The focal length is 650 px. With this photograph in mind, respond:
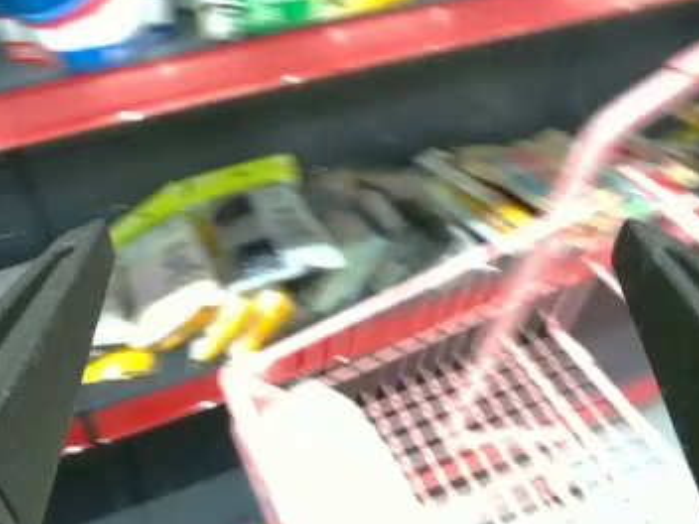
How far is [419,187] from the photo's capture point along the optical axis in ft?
3.189

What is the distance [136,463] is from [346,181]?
62.1cm

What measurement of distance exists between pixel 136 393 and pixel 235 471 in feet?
1.275

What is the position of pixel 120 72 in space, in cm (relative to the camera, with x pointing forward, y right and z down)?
(49.6, -18.1, -14.9)

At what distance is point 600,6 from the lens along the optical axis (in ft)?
2.110

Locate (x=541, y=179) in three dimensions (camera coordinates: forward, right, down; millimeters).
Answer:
(991, 286, -123)

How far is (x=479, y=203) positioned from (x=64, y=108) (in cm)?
62.0

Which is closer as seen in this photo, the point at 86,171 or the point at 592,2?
the point at 592,2

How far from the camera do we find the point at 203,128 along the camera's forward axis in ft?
2.962

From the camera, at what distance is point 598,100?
115.5cm

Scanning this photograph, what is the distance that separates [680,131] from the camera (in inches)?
42.88

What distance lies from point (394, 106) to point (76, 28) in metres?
0.606

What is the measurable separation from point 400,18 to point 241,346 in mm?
426

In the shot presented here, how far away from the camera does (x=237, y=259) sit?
808 mm

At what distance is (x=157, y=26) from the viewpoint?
1.677 ft

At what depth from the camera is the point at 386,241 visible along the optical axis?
86.9 cm

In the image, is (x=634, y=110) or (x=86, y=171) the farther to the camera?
(x=86, y=171)

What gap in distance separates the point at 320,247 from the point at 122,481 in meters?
0.607

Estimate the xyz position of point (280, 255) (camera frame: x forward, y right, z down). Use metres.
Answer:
(0.796, -0.086, -0.007)

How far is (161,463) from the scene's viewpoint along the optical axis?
1116 mm

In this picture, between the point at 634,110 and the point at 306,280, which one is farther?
the point at 306,280

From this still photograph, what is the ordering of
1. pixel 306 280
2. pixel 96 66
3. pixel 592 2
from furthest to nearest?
1. pixel 306 280
2. pixel 592 2
3. pixel 96 66

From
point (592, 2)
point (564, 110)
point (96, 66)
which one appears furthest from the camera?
point (564, 110)
